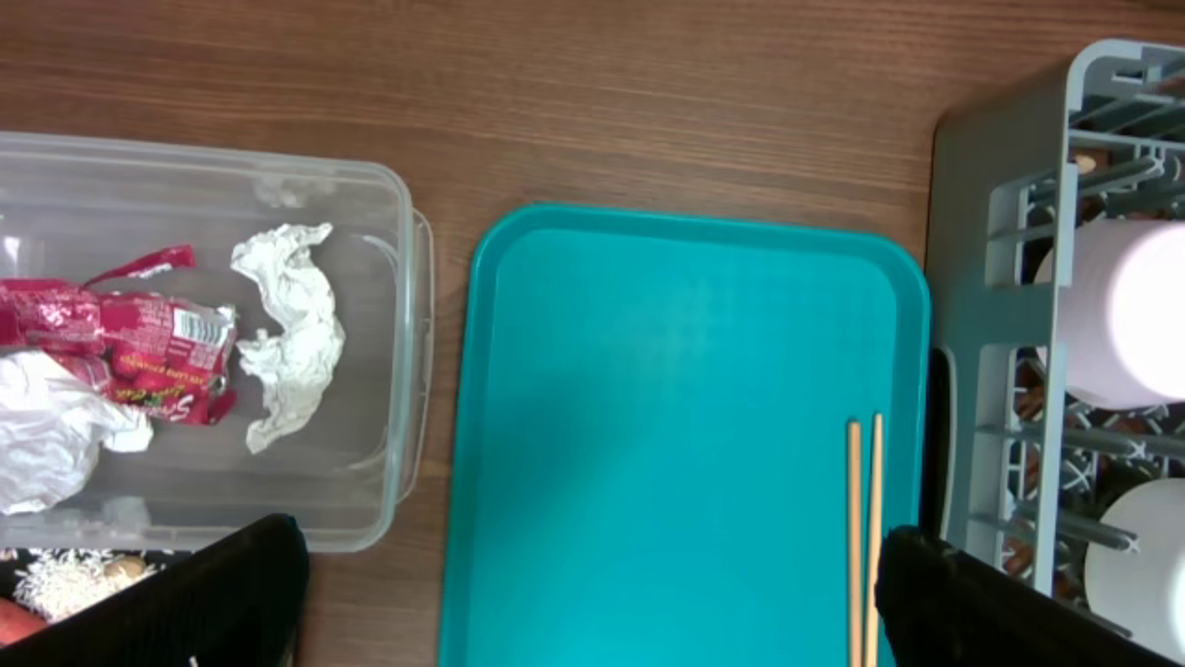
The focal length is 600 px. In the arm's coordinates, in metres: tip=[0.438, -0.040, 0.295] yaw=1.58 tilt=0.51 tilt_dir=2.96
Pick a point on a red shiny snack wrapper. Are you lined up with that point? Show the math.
Red shiny snack wrapper: at (141, 343)
Going straight down, the gripper lands at: (543, 406)
Error right in the image ≈ -0.237 m
Error up in the image ≈ 0.038 m
Image right, in the arm's axes = (cos(yaw), sin(yaw)) = (cos(1.58), sin(1.58)) = (-0.009, 1.000)
Image up, in the arm's axes = (-sin(yaw), cos(yaw)) = (-1.000, -0.009)
Move = error right × image right + error up × image up = -0.237 × (-0.009, 1.000) + 0.038 × (-1.000, -0.009) = (-0.036, -0.237) m
Target = tip + move = (0.438, -0.040) + (-0.036, -0.237) = (0.402, -0.277) m
Length of the move = √((-0.036)² + (-0.237)²) = 0.240 m
Lined up (within 0.02 m)? 0.240 ≥ 0.02, so no
